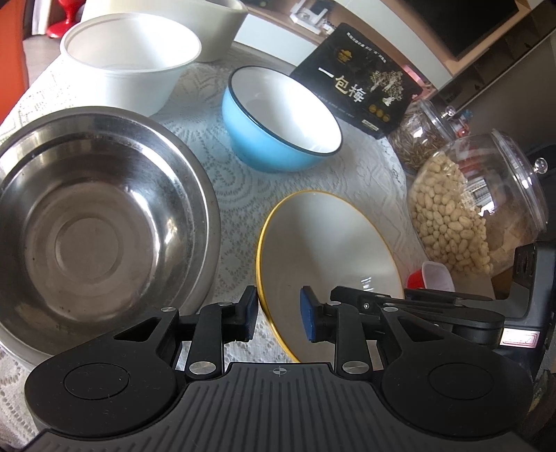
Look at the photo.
Q1. What distance is there between the large steel bowl at (97, 222) and the big cream pot at (222, 31)?
A1. Taking depth into account, the large steel bowl at (97, 222) and the big cream pot at (222, 31) are 11.9in apart.

Q2. how far apart the blue bowl at (263, 153) and the seed jar at (420, 138)
A2. The seed jar at (420, 138) lies at a distance from the blue bowl at (263, 153) of about 16.4in.

Q3. How far is the blue bowl at (263, 153) from where the picture was taken?
A3. Along the camera's viewing axis, the blue bowl at (263, 153) is 9.2in out.

Q4. Compare the depth of the large steel bowl at (97, 222) and the black snack packet at (358, 90); which is closer to the camera?
A4. Between the large steel bowl at (97, 222) and the black snack packet at (358, 90), the one that comes first in depth is the large steel bowl.

Q5. Need depth of the peanut jar at (462, 216) from the camera.
A5. The peanut jar at (462, 216) sits 13.2in from the camera.

Q6. In terms of depth, which comes first from the camera: the seed jar at (420, 138) or the big cream pot at (222, 31)?
A6. Of the seed jar at (420, 138) and the big cream pot at (222, 31), the shallower in depth is the big cream pot.

Q7. What's the depth to pixel (438, 200)?
A7. Pixel (438, 200) is at a depth of 14.6in.

Q8. If you stretched a string from the peanut jar at (462, 216) straight to the black snack packet at (358, 90), how long would it be?
A8. The distance of the peanut jar at (462, 216) from the black snack packet at (358, 90) is about 11.5in.

